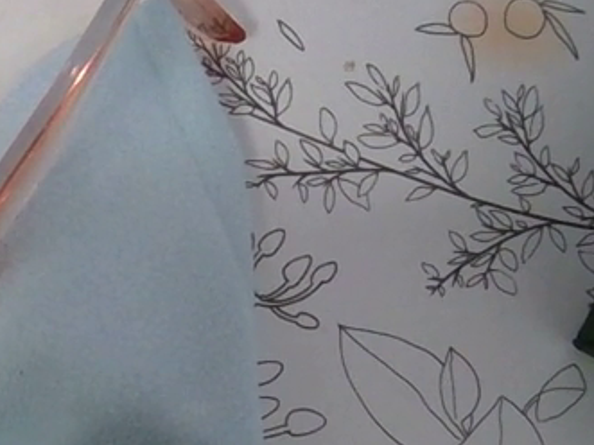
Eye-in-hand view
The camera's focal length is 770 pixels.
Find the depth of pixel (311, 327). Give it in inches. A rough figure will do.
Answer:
5 in
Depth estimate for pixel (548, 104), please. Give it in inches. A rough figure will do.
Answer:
5 in
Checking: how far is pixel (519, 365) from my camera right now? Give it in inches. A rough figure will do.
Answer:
5 in
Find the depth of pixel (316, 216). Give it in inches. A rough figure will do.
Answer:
5 in
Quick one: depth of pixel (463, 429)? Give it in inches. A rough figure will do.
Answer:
5 in
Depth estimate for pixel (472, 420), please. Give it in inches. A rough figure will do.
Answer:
5 in
